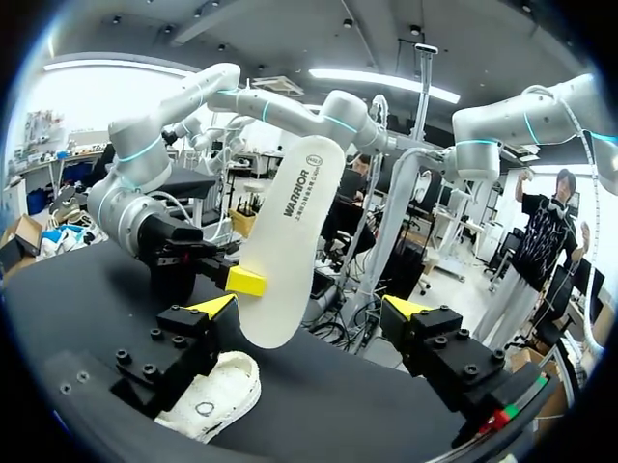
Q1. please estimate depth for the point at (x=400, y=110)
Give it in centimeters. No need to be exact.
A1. The point at (x=400, y=110) lies at roughly 423cm from the camera.

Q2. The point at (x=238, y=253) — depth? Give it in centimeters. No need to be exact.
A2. In camera coordinates, the point at (x=238, y=253) has a depth of 193cm.

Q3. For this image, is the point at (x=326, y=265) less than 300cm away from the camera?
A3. yes

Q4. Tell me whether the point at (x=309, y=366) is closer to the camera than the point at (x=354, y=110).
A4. yes

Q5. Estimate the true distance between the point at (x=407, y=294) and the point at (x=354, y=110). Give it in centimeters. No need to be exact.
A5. Measured in 3D, the distance from the point at (x=407, y=294) to the point at (x=354, y=110) is 127cm.

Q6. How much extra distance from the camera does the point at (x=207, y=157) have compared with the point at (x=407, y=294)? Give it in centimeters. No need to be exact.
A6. From the viewpoint, the point at (x=207, y=157) is farther than the point at (x=407, y=294) by approximately 46cm.

